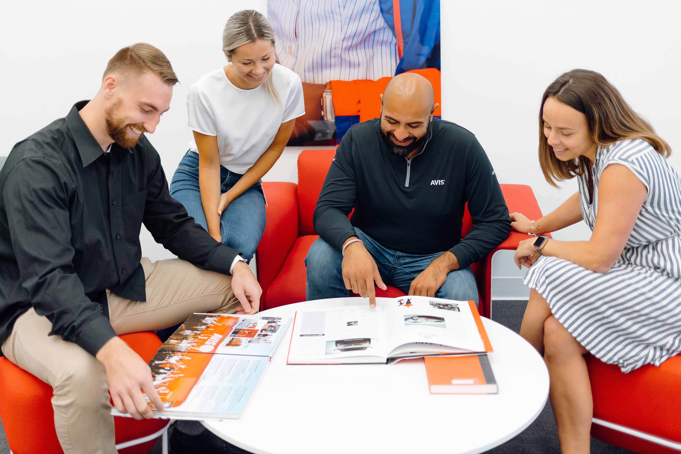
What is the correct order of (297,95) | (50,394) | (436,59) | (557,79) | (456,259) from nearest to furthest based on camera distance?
(50,394) → (557,79) → (456,259) → (297,95) → (436,59)

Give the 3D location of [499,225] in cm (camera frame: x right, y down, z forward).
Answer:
(58, -1, 218)

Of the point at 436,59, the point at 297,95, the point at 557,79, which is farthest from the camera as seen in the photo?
the point at 436,59

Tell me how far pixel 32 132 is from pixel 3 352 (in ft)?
7.01

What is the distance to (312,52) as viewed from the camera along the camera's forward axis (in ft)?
10.1

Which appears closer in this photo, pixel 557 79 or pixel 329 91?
pixel 557 79

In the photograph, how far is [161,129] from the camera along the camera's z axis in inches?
129

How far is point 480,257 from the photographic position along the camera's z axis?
2.14 m

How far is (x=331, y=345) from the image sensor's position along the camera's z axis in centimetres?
150

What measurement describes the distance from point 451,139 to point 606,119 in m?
0.65

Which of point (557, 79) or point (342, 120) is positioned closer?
point (557, 79)

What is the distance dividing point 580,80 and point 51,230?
1461 mm

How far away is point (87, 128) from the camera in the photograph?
166 centimetres

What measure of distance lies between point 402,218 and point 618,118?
2.75 feet

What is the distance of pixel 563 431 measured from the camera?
1.69 metres

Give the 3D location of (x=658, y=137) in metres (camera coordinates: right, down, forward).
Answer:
(0.87, -0.25, 1.64)

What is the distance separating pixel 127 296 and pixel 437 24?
207 cm

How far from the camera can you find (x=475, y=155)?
2.22 metres

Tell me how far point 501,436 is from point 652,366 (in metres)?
0.68

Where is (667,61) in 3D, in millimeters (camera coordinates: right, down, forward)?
(1652, -837, 3033)

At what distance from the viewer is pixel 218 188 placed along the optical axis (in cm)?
237

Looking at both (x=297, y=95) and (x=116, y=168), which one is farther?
(x=297, y=95)

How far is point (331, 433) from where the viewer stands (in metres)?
1.18
